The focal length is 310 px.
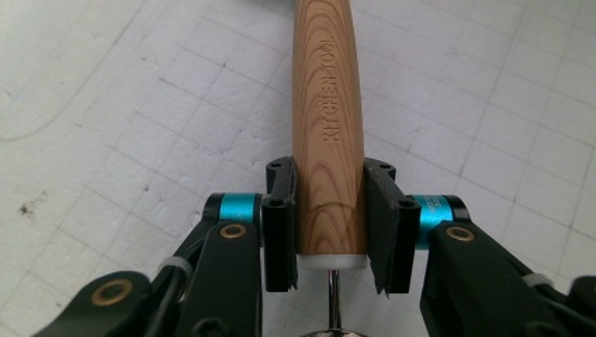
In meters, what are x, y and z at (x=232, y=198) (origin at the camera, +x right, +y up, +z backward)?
(-0.016, -0.008, -0.076)

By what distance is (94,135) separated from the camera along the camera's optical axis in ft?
0.456

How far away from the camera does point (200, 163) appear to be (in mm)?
135

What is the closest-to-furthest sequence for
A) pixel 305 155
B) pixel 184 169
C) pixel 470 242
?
pixel 470 242 < pixel 305 155 < pixel 184 169

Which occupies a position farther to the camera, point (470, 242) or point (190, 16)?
point (190, 16)

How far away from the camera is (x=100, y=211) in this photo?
13.0 centimetres

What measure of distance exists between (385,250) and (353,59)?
0.197ft

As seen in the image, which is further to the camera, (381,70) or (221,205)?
(381,70)

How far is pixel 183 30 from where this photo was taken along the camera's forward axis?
0.499 feet

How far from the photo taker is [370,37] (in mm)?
149

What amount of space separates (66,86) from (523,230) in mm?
216

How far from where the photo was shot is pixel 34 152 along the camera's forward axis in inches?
5.41

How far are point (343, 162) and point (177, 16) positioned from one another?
0.128 metres

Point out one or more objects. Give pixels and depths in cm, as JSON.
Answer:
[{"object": "wooden handle", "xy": [329, 132], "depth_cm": 8.4}]

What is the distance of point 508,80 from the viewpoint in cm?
14.3

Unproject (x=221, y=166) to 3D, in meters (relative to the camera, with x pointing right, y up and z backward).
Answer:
(-0.034, 0.001, -0.134)

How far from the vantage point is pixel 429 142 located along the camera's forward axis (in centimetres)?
13.6

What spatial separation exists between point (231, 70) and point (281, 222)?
4.03 inches
